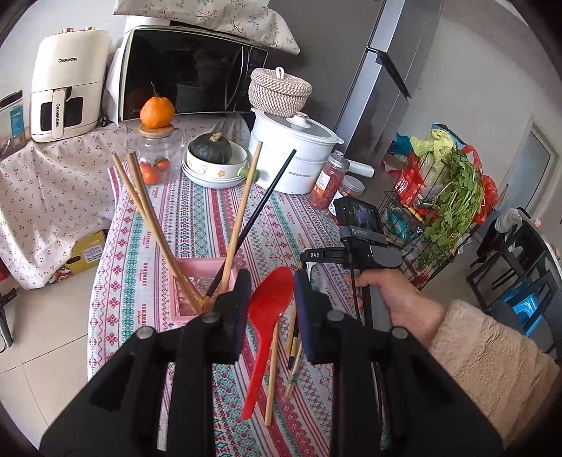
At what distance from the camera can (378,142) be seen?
991 mm

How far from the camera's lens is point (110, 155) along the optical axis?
45.8cm

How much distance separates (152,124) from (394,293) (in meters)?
0.521

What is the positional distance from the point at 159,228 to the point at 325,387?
28.9 cm

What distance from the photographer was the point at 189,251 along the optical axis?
345mm

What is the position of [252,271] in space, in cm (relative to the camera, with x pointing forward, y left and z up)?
(35.8, 3.2, -8.5)

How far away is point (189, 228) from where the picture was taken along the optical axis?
382 mm

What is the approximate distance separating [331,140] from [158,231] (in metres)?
0.443

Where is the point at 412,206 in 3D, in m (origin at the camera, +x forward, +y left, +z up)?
(0.521, -0.403, 0.042)

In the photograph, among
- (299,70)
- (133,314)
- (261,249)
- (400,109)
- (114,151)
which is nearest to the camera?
(133,314)

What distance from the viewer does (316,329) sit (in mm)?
72

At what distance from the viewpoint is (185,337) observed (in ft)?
0.209

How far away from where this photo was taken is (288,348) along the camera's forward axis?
264 millimetres

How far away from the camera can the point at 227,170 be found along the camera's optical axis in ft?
1.497

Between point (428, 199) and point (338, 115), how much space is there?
1.351 feet

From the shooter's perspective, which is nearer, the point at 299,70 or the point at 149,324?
the point at 149,324

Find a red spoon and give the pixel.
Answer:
(261,337)

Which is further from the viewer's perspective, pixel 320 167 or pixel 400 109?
pixel 400 109
